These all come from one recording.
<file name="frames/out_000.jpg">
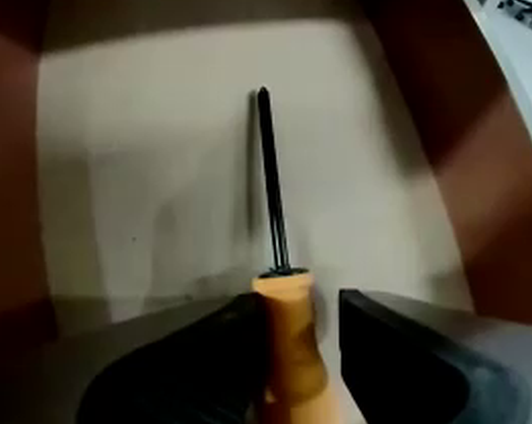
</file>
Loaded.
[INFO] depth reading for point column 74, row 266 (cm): 10.3
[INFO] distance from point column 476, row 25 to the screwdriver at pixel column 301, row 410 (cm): 16.0
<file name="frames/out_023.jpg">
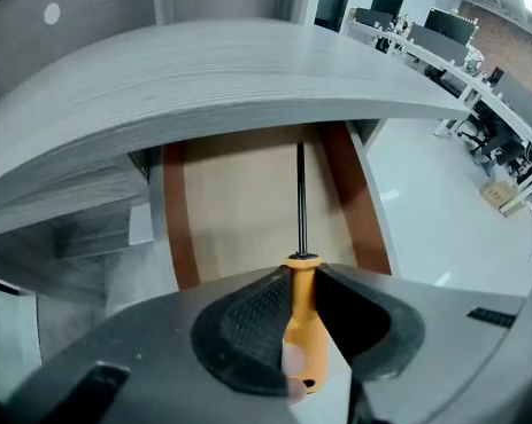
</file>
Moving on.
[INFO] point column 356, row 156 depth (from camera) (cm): 14.8
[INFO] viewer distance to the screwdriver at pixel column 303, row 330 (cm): 11.1
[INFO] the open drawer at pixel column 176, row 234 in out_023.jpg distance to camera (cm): 13.6
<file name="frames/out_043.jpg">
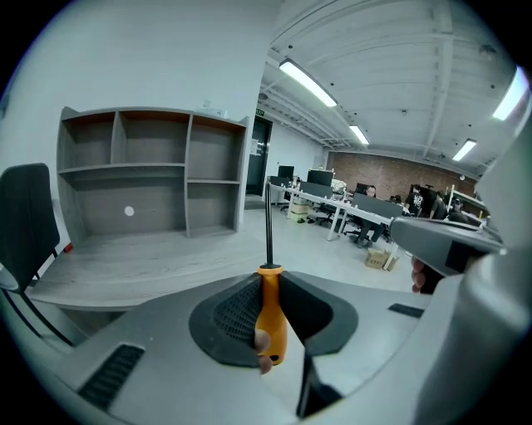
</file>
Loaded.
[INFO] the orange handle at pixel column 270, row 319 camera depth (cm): 9.4
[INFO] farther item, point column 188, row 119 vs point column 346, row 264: point column 346, row 264
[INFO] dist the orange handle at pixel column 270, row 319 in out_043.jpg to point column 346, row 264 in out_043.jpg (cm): 200.1
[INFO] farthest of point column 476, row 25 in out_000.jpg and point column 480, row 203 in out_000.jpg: point column 480, row 203 in out_000.jpg
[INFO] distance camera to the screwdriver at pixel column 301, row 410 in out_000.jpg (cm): 10.4
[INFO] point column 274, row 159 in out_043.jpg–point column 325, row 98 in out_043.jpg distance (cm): 234.0
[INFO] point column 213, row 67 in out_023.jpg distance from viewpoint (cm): 6.0
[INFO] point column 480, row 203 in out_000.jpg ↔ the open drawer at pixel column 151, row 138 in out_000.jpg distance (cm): 14.1
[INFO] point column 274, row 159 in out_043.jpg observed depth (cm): 368.9
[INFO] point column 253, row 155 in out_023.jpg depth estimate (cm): 19.2
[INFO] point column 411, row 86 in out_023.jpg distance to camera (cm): 7.3
